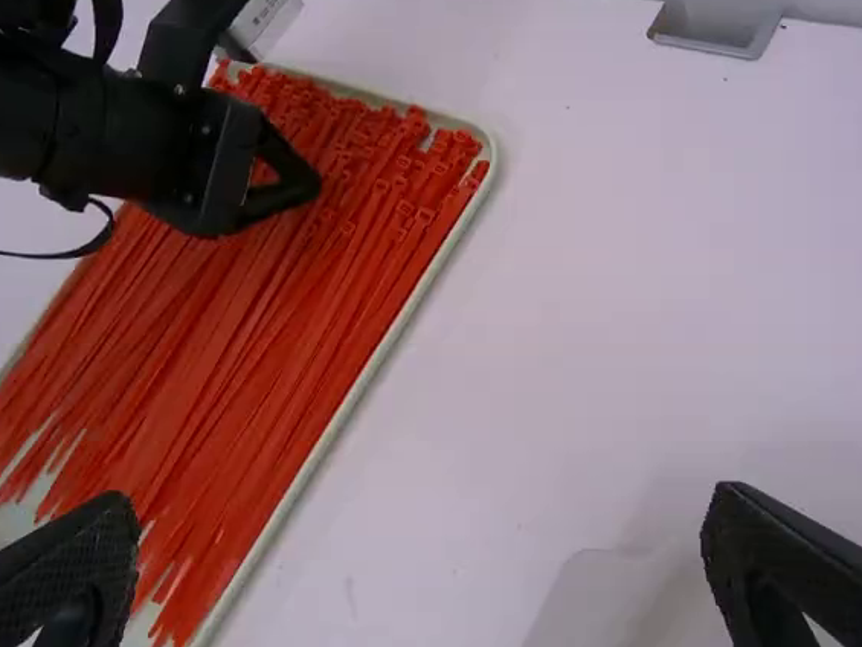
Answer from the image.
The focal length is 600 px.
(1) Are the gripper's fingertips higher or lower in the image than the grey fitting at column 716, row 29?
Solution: lower
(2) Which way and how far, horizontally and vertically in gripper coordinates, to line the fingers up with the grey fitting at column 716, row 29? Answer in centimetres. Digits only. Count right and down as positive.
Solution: (17.2, -6.4)
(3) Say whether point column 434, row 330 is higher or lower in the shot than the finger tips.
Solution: higher
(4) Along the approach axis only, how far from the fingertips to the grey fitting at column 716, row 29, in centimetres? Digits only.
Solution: 31.2
